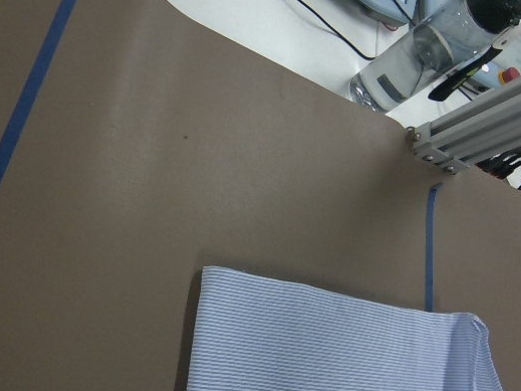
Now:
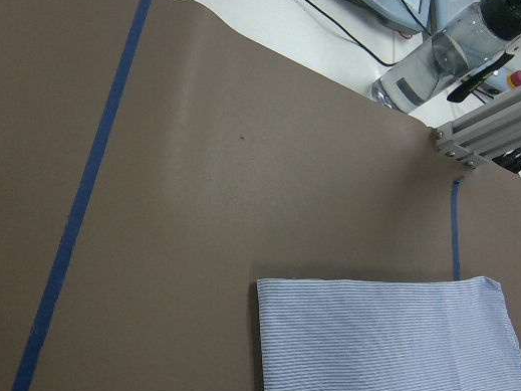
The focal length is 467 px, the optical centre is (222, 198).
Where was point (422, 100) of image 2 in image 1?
[403, 97]
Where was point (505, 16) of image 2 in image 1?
[493, 6]
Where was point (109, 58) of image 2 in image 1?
[29, 44]
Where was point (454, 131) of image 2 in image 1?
[432, 132]
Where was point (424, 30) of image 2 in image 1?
[410, 22]
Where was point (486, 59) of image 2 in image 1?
[474, 53]
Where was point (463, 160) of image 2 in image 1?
[441, 165]
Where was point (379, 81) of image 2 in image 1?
[359, 76]
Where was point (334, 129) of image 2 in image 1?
[297, 128]
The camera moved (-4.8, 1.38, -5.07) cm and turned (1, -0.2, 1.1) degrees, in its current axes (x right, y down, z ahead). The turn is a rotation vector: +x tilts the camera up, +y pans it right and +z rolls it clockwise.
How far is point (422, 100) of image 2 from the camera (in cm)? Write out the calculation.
Same point in image 1: (403, 97)
Lens distortion: small
Without the rotation = (403, 97) rotated by (-1, 0.2, -1.1) degrees = (402, 102)
Shift in x = 402 − 422 = -20 px
Pixels from centre = 402 − 222 = 180 px
Depth = (focal length × move right − pixels from centre × move ahead) / shift = (467 × (-4.8) − 180 × (-5.07)) / (-20) = (-2241.6 − (-912.6)) / (-20) = -1329 / (-20) = 66.5 cm
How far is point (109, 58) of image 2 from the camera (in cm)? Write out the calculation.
Same point in image 1: (29, 44)
Lens distortion: small
Without the rotation = (29, 44) rotated by (-1, 0.2, -1.1) degrees = (29, 57)
Shift in x = 29 − 109 = -80 px
Pixels from centre = 29 − 222 = -193 px
Depth = (focal length × move right − pixels from centre × move ahead) / shift = (467 × (-4.8) − (-193) × (-5.07)) / (-80) = (-2241.6 − 978.51) / (-80) = -3220.11 / (-80) = 40.3 cm
